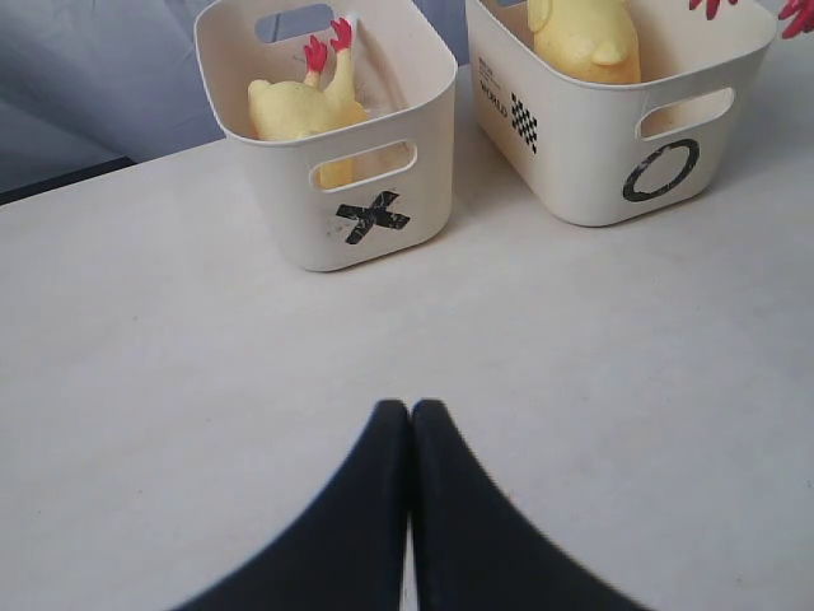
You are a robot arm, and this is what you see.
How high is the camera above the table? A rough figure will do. ~38 cm
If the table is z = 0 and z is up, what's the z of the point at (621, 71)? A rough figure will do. ~10 cm
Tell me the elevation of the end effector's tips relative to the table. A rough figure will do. ~27 cm
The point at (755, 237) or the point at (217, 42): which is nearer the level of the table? The point at (755, 237)
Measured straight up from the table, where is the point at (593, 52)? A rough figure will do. ~12 cm
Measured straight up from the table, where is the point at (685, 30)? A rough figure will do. ~9 cm
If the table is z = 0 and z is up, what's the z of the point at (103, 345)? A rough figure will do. ~0 cm
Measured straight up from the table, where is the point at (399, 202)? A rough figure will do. ~6 cm
